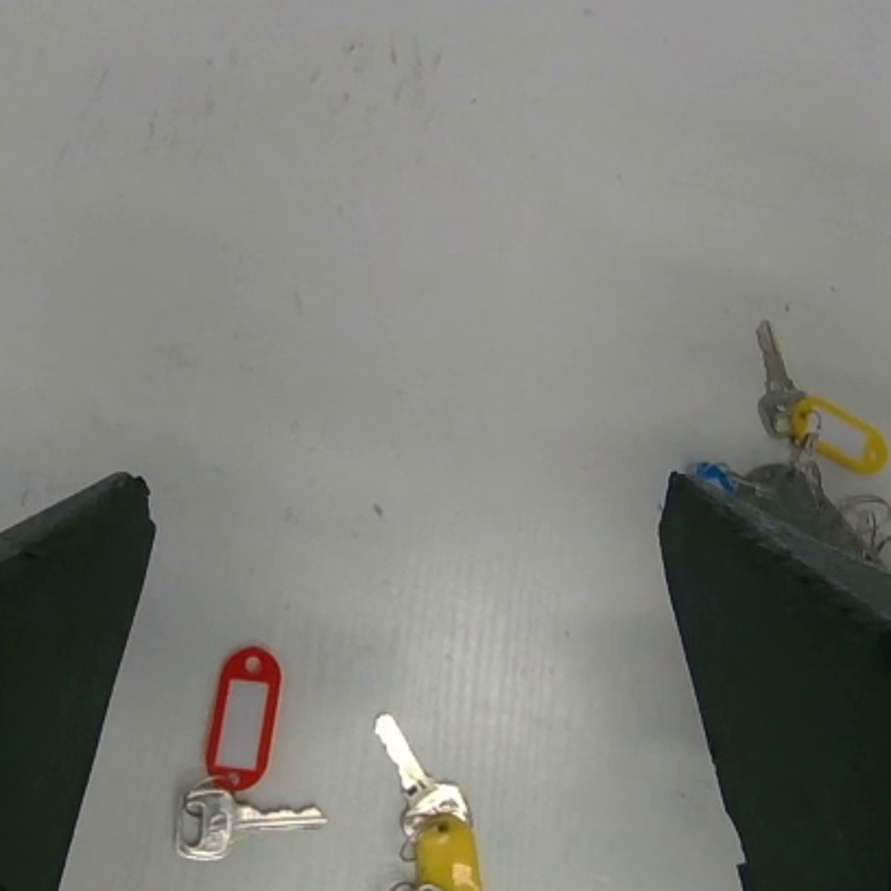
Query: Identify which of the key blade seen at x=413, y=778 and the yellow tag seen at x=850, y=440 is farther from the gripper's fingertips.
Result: the yellow tag
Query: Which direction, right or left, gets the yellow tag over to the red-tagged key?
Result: left
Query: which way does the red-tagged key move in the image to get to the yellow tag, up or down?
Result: up
